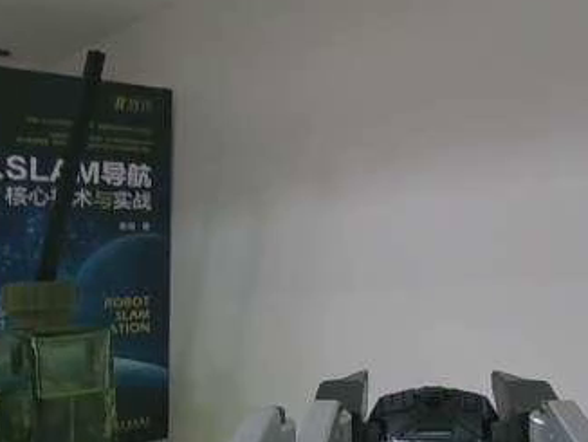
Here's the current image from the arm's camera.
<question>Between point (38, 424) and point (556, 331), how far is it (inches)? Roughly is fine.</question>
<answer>I'd say 11 in.</answer>
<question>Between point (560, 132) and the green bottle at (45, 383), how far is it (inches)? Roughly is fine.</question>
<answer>I'd say 12 in.</answer>
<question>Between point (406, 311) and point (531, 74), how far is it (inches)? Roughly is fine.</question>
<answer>I'd say 5 in.</answer>
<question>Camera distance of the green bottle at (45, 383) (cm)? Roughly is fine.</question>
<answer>It's about 40 cm away.</answer>
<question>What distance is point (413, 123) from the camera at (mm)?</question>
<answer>Maybe 376 mm.</answer>
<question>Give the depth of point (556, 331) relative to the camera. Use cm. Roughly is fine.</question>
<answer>31 cm.</answer>
